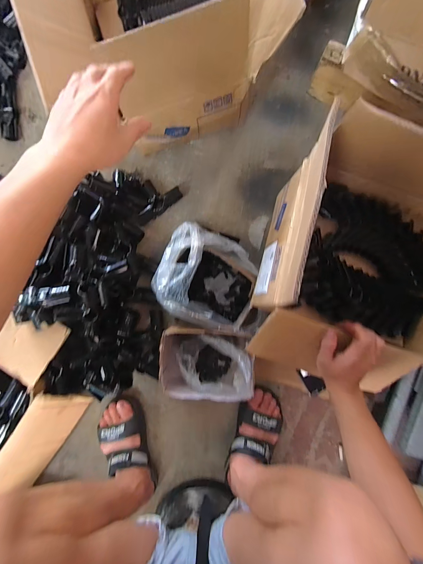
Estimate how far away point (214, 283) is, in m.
0.502
